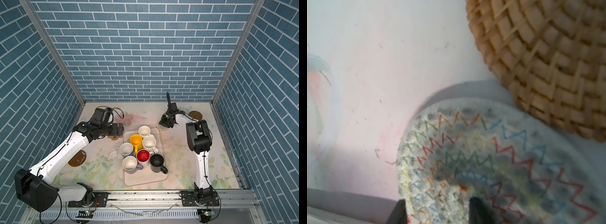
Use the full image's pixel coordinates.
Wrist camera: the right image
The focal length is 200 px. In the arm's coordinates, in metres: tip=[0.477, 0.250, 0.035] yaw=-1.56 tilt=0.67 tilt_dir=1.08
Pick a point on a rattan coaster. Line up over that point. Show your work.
Rattan coaster: at (593, 16)
Spot straight below the gripper: (448, 193)
Error right in the picture ≈ 0.053 m
Error up in the picture ≈ 0.077 m
Picture right, in the arm's axes = (cos(yaw), sin(yaw)) = (cos(-1.56), sin(-1.56)) = (0.011, -1.000)
Picture up, in the arm's axes = (-sin(yaw), cos(yaw)) = (1.000, 0.011)
Move = error right × picture right + error up × picture up = 0.053 × (0.011, -1.000) + 0.077 × (1.000, 0.011) = (0.078, -0.052) m
Goal = tip + move = (0.477, 0.250) + (0.078, -0.052) = (0.555, 0.198) m
Distance to move = √(0.078² + (-0.052)²) = 0.094 m
Lined up already (within 0.02 m)? 0.094 ≥ 0.02, so no
